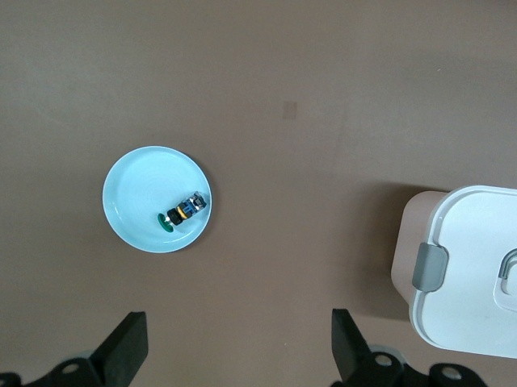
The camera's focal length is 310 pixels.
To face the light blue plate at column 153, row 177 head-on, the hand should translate 0.175 meters to the left and 0.062 meters up.
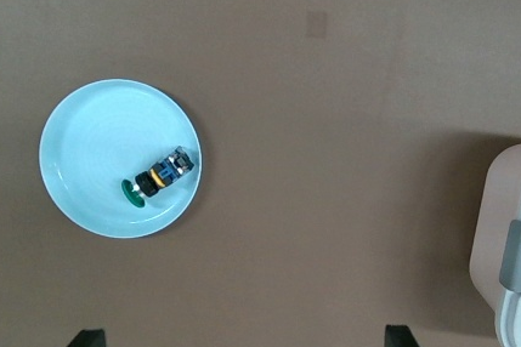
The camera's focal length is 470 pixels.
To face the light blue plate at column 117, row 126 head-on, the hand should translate 0.177 meters to the left and 0.064 meters up.
